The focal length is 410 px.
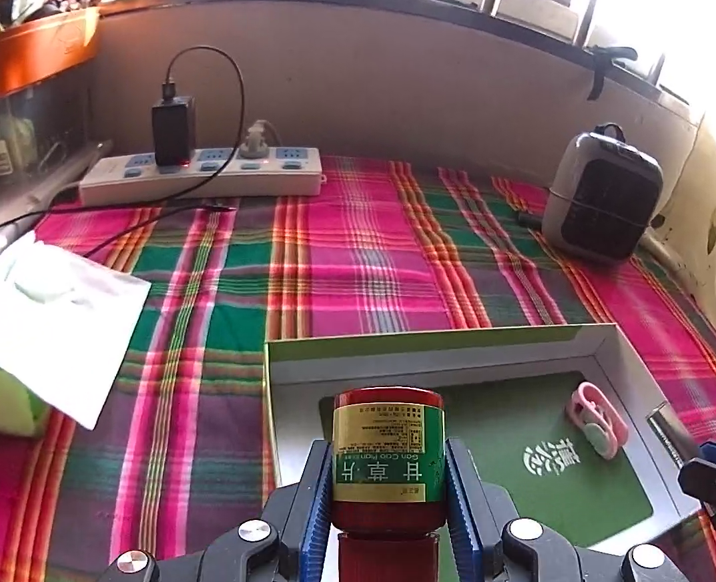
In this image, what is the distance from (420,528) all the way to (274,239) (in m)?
0.28

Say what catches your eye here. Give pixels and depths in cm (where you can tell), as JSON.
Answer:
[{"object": "pink clip", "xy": [596, 418], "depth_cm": 21.2}, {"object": "tissue pack", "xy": [19, 346]}, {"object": "power strip", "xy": [199, 170], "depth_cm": 37.6}, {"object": "green box", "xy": [440, 352], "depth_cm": 23.2}]

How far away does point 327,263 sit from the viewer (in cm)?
31.5

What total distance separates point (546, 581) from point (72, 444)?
22.8 cm

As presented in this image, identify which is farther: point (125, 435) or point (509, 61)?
point (509, 61)

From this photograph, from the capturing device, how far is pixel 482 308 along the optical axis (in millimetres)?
304

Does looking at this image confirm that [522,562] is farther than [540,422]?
No

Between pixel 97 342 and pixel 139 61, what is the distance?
45.4 cm

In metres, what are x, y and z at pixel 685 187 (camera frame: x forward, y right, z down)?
(0.484, 0.507, -0.186)

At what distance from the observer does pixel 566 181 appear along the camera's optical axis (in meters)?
0.36

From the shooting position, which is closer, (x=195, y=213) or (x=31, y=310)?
(x=31, y=310)

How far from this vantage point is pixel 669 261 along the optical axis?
450mm

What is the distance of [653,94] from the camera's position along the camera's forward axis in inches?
18.00

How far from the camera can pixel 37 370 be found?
161 mm

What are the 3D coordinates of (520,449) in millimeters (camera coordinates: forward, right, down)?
(209, 92, 89)

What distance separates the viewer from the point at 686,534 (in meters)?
0.16

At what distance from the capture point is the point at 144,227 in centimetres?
33.7

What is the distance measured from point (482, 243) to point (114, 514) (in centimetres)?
36.1
